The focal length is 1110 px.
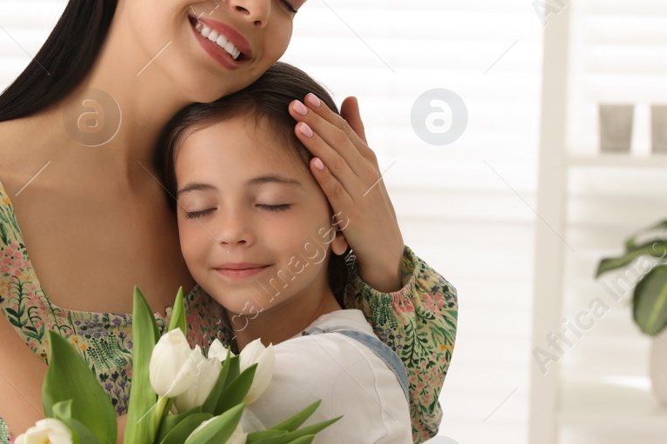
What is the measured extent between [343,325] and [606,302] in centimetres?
161

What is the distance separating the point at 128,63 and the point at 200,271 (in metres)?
0.26

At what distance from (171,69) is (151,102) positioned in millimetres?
65

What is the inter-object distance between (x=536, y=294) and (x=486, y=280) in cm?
32

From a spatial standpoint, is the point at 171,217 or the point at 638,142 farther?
the point at 638,142

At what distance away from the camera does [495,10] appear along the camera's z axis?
8.56 feet

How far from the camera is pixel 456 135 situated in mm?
2614

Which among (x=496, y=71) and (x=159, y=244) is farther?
(x=496, y=71)

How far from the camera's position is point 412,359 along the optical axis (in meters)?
1.35

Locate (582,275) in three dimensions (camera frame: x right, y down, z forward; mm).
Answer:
(595, 129, 2697)

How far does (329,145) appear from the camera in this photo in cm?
129

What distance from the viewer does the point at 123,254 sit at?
1.23m

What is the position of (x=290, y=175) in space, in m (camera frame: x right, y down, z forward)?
(-0.05, -0.05, 1.25)

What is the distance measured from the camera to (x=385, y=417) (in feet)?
3.66

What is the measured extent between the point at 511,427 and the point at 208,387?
70.4 inches

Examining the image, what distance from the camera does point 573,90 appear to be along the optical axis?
2.68 meters

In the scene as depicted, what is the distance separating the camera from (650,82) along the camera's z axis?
269cm

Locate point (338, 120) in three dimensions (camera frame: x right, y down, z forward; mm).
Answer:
(6, -120, 1321)

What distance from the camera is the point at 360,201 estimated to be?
4.26ft

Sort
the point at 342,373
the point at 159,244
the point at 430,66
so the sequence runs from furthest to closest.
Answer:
the point at 430,66 > the point at 159,244 > the point at 342,373

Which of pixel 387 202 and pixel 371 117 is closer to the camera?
pixel 387 202

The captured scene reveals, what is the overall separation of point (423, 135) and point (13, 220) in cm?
159

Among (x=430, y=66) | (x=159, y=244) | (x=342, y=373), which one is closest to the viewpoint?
(x=342, y=373)
